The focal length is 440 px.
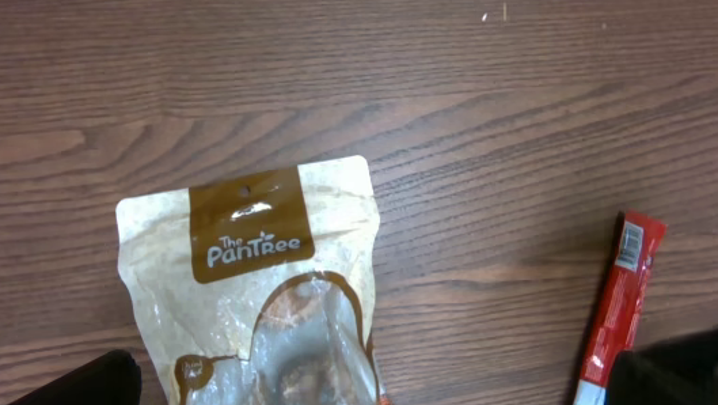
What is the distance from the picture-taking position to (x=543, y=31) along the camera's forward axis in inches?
12.88

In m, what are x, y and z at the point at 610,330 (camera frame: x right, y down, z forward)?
(0.172, 0.088, 0.294)

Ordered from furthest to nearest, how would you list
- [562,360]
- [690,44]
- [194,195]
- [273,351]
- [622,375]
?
[690,44], [562,360], [194,195], [273,351], [622,375]

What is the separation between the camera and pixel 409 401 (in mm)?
283

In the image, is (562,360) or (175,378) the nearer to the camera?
(175,378)

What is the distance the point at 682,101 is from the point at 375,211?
26.0cm

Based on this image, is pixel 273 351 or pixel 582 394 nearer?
pixel 273 351

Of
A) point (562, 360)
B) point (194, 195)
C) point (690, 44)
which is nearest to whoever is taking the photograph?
point (194, 195)

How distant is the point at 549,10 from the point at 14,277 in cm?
39.9

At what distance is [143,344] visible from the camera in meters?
0.265

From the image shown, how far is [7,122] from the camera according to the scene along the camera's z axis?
27.0 cm

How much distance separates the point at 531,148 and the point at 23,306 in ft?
1.119

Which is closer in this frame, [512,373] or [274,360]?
[274,360]

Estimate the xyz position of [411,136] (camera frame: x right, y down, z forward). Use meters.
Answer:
(0.036, -0.045, 0.304)

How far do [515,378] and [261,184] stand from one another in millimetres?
214

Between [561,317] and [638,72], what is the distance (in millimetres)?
196

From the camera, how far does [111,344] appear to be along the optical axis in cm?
26.3

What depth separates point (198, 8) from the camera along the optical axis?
0.295 m

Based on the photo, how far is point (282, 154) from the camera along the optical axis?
0.291 m

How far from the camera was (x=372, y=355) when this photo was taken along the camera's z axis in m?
0.280

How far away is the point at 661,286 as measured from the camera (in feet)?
1.039

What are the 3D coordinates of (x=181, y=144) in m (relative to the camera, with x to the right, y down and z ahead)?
(-0.113, -0.036, 0.283)

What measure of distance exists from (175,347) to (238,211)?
0.088m
